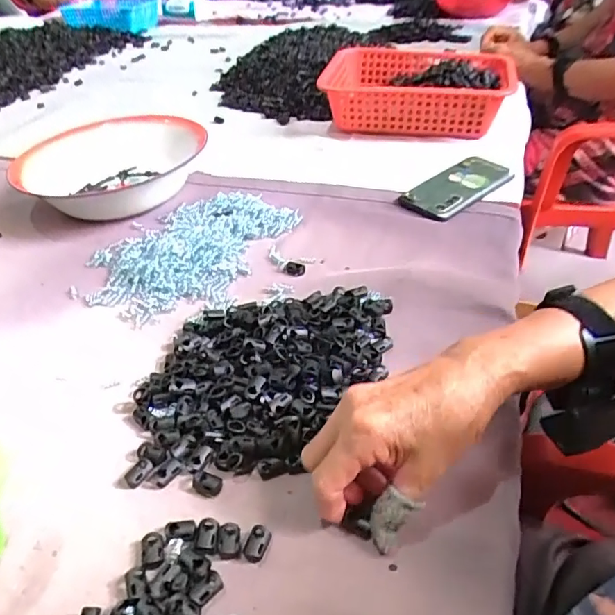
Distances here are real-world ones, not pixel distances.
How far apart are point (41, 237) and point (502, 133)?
77.6cm

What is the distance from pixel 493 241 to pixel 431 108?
13.14 inches

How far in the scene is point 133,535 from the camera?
0.336 meters

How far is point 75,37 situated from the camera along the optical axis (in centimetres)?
166.9

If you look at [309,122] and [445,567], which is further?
[309,122]

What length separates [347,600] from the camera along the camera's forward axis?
0.300m

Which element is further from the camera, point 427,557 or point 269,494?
point 269,494

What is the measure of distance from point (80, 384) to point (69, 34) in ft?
5.458

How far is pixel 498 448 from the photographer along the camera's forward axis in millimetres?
358

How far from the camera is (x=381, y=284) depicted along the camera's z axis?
1.672ft

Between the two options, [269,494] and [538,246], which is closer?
[269,494]

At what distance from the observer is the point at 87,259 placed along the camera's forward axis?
61.0 cm

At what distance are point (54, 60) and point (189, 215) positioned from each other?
1176 millimetres

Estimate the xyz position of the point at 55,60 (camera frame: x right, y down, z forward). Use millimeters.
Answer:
(-743, -726, 1486)

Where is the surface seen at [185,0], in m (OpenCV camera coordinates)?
(-0.561, -1.413, 2.323)

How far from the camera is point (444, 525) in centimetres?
32.5

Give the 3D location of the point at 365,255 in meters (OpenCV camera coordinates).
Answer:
(0.065, -0.058, 0.570)

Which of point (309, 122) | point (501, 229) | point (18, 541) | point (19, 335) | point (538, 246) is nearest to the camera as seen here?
point (18, 541)

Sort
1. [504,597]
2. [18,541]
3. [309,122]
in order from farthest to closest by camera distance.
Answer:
[309,122] → [18,541] → [504,597]

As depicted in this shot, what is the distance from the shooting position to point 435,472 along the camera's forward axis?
0.299 metres

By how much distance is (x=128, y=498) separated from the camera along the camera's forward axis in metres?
0.356

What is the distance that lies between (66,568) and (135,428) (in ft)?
0.359

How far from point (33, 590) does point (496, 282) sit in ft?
1.547
